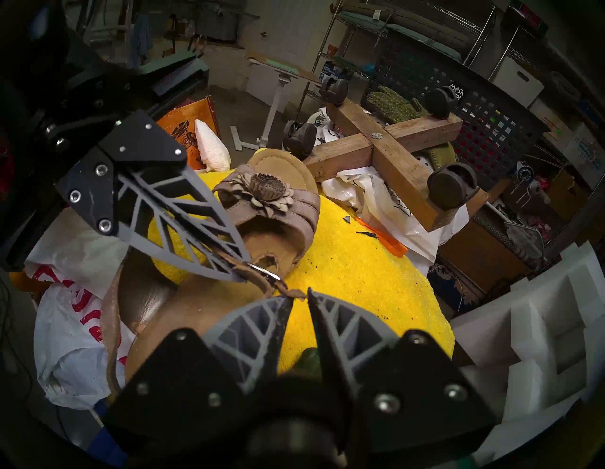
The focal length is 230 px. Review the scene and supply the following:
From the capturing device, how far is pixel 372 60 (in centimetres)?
197.1

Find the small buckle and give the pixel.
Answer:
(267, 274)

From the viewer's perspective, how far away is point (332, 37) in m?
2.16

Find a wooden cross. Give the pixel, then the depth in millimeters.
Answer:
[386,146], 332 millimeters

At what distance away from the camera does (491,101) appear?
1.522 ft

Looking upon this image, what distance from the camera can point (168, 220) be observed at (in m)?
0.11

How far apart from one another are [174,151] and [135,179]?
2.4 cm

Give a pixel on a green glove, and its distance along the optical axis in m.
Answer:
(390,105), 0.435 m

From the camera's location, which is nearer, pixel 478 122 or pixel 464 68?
pixel 464 68

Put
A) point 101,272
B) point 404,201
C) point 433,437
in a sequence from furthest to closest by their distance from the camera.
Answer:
point 404,201
point 101,272
point 433,437

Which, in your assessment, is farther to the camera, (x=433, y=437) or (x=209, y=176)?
(x=209, y=176)

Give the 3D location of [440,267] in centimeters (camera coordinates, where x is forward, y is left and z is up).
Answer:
(166.9, -108.4, -30.2)

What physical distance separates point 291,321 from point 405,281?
0.554 feet

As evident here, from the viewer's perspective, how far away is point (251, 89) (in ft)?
10.16

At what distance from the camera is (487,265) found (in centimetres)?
144.9

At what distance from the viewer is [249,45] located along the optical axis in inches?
114.99

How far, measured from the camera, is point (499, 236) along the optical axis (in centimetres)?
132.6

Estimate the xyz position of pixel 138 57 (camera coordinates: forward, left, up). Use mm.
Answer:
(1846, 1581, 1683)

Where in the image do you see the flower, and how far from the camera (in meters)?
(267, 189), 0.192 meters

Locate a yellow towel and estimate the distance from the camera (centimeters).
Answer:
[360, 272], 26.0 centimeters

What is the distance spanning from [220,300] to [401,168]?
277 mm

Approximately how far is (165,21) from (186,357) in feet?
11.49
